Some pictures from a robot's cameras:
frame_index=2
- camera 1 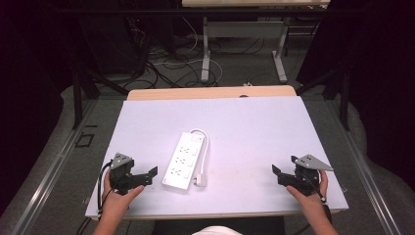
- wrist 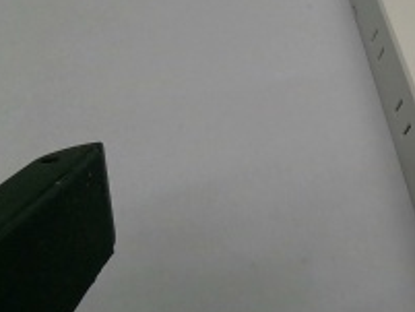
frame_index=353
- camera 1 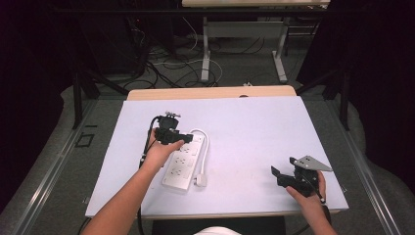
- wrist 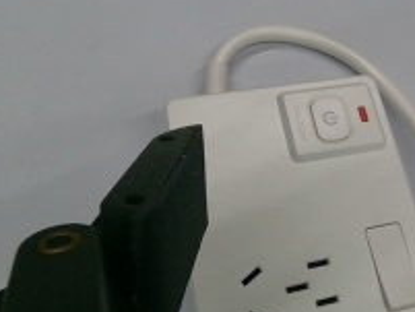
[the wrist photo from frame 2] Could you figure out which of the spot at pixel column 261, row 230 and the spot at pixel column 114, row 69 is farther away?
The spot at pixel column 114, row 69.
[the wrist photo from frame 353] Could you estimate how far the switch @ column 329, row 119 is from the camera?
Approximately 16.5 cm.
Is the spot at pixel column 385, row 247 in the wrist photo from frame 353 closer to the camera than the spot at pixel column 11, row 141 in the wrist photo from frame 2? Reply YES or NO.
YES.
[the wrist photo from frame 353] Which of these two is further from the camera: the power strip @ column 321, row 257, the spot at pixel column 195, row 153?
The power strip @ column 321, row 257.
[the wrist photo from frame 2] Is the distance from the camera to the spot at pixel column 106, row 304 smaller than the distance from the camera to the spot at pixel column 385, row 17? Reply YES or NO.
YES.
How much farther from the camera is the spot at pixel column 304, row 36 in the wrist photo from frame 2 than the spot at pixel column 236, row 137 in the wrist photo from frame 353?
5.1 cm.
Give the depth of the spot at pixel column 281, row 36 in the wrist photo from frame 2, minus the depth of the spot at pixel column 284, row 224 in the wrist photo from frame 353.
6.2 cm.
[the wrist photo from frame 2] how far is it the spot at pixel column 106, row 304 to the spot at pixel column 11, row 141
Approximately 7.3 cm.
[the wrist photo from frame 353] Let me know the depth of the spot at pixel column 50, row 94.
Approximately 20.2 cm.
